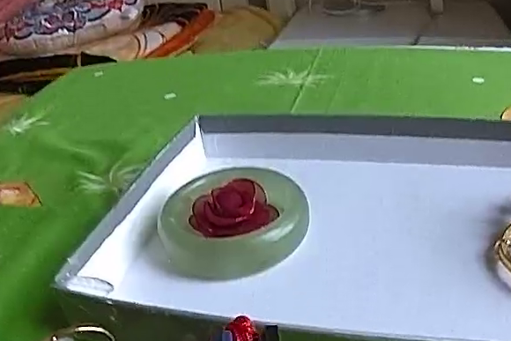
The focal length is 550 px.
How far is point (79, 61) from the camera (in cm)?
108.1
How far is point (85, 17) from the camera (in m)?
1.131
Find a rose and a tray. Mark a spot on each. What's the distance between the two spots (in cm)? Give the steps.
Rose: pixel (238, 207), depth ≈ 27.1 cm
Tray: pixel (395, 291), depth ≈ 23.6 cm
Gap in the image plane ≈ 8.0 cm
Depth gap = 27.1 − 23.6 = 3.5 cm
Straight-line distance = √(gap in the image plane² + depth gap²) = √(8.0² + 3.5²) = 8.7 cm
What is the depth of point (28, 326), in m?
0.254
